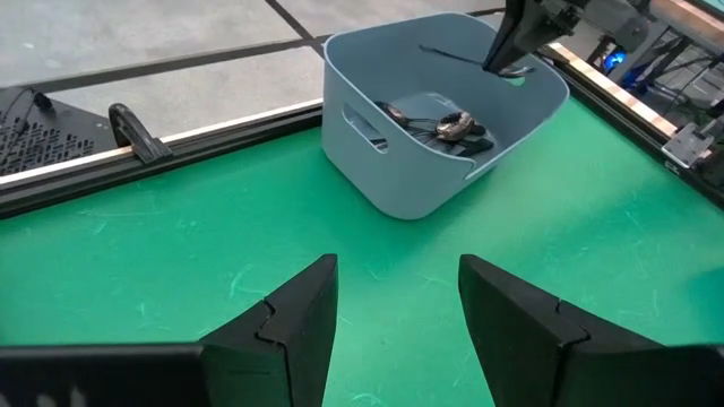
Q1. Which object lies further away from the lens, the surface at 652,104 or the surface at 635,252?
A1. surface at 652,104

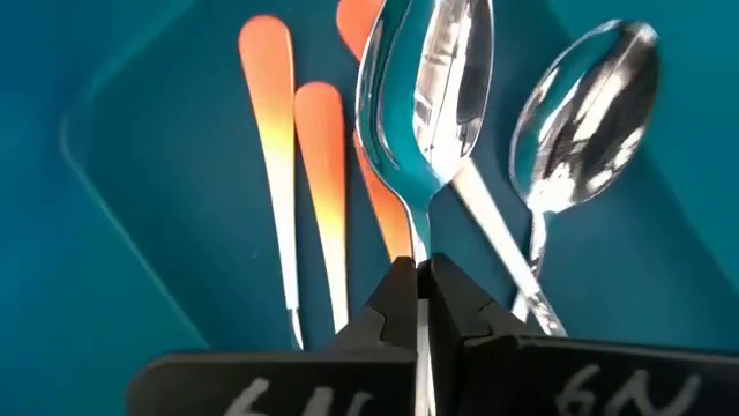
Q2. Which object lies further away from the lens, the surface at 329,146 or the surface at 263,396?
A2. surface at 329,146

